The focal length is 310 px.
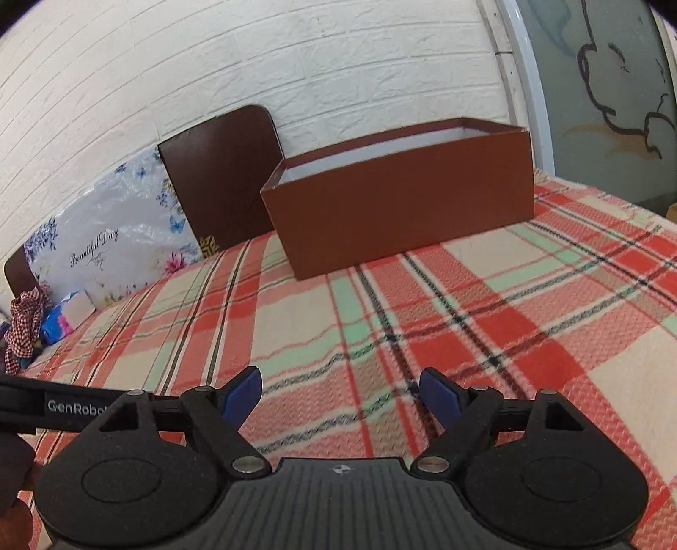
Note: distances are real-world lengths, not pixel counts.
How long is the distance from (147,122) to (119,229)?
0.704 feet

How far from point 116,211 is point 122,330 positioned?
0.264 m

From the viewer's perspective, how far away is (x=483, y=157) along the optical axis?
0.264 m

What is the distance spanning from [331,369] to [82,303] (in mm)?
658

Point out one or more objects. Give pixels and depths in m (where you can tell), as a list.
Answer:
- frosted door panel (614, 85)
- red checked cloth (26, 326)
- white brick wall (254, 64): 0.427 m

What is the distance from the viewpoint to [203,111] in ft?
1.487

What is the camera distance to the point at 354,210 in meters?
0.293

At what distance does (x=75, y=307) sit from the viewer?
49.6cm

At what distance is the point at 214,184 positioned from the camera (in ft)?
1.635

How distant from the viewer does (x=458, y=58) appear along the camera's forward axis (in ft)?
1.498

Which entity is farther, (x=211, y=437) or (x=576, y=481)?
(x=211, y=437)

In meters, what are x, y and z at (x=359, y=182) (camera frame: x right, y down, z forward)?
(0.014, -0.106, 0.276)

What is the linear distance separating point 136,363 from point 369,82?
0.570 m

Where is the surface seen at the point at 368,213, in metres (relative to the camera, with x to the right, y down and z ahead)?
(0.023, -0.081, 0.296)

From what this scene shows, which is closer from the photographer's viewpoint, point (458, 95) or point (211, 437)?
point (211, 437)

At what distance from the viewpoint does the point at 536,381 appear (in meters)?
0.137

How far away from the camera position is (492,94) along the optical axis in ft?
1.628

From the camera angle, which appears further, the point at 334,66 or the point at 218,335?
the point at 334,66
